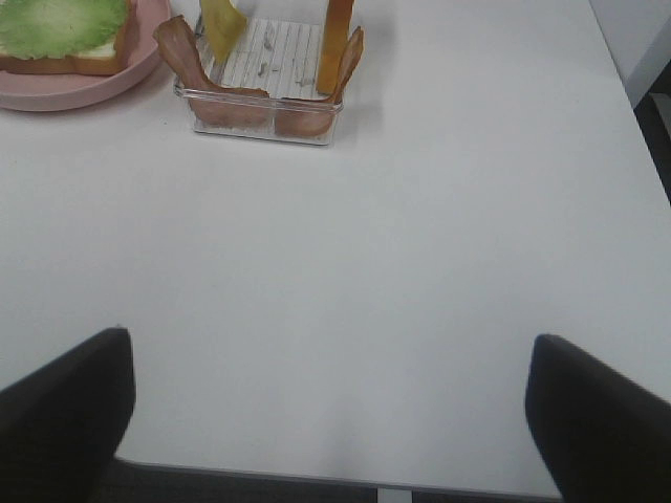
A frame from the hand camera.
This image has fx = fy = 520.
Please report the left/right offset of the pink plate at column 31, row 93 from the gripper. Tell me briefly.

About 9.1 inches left, I think.

Need depth of the pink plate from the camera. Answer in a sentence.

The depth is 16.4 inches.

